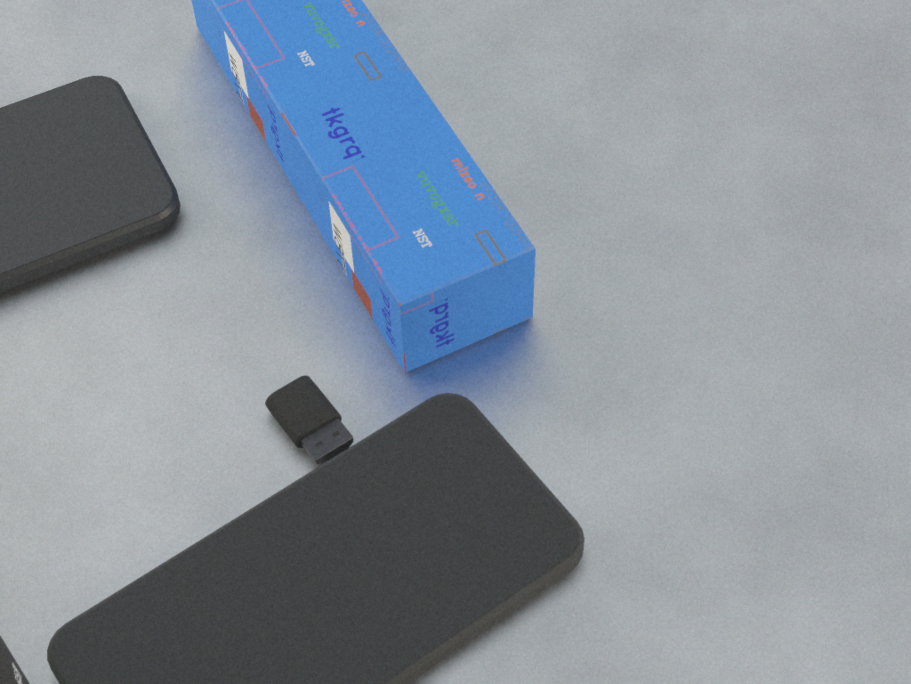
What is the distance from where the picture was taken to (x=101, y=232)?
531 mm

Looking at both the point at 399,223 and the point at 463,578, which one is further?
the point at 399,223

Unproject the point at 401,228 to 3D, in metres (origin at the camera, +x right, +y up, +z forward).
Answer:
(-0.017, 0.036, 0.492)

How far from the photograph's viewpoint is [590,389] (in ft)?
1.646

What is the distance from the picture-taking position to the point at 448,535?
18.23 inches

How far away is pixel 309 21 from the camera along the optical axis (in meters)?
0.546

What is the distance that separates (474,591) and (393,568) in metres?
0.025

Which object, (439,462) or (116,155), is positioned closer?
(439,462)

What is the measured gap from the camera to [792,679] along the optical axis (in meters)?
0.444

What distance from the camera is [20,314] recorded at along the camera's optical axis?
52.2 cm

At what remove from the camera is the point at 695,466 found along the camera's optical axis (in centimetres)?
48.5

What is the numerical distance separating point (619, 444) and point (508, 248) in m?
0.071

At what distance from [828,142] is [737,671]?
0.209m

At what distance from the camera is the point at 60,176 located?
1.792 feet

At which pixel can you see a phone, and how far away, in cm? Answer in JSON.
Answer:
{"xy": [342, 568], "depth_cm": 45.7}

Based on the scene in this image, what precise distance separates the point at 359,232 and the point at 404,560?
10.5 centimetres

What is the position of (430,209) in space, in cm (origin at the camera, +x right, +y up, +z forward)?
(-0.8, 4.2, 49.6)

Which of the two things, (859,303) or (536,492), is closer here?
(536,492)
